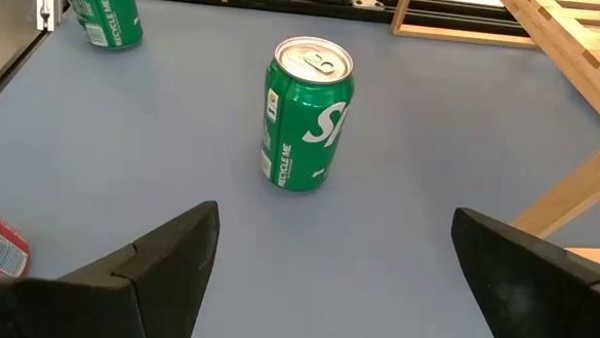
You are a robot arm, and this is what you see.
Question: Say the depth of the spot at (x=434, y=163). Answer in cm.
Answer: It's 35.1 cm away.

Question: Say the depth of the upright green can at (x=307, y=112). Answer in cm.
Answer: It's 22.6 cm away.

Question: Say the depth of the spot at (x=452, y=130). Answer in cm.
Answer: It's 38.8 cm away.

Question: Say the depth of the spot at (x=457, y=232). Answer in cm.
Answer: It's 10.2 cm away.

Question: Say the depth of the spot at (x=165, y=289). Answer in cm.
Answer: It's 7.4 cm away.

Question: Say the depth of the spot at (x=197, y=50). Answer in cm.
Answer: It's 42.4 cm away.

